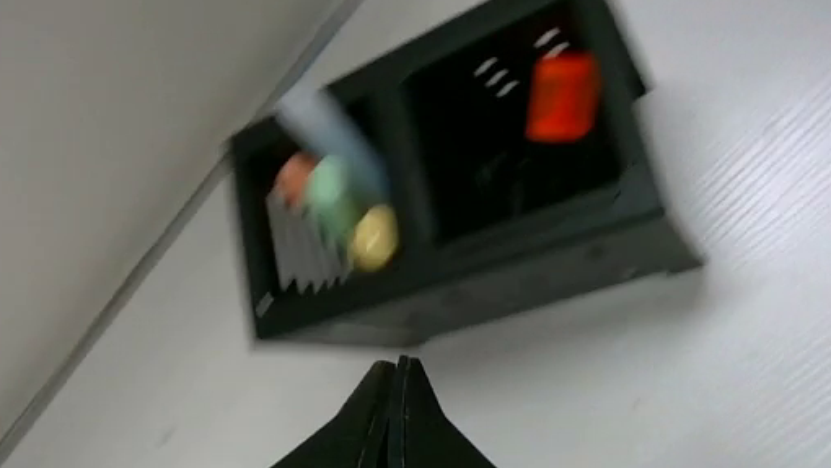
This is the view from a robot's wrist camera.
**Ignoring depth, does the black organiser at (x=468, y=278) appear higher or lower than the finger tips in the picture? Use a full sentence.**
In the picture, the black organiser at (x=468, y=278) appears higher than the finger tips.

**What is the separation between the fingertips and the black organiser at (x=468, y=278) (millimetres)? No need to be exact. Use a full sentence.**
The straight-line distance between the gripper tips and the black organiser is 105 millimeters.

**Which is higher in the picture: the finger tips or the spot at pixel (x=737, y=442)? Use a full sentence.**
In the picture, the finger tips appear higher than the spot at pixel (x=737, y=442).

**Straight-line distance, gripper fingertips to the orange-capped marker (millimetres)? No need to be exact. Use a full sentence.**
From the fingertips, the distance to the orange-capped marker comes to 170 millimeters.

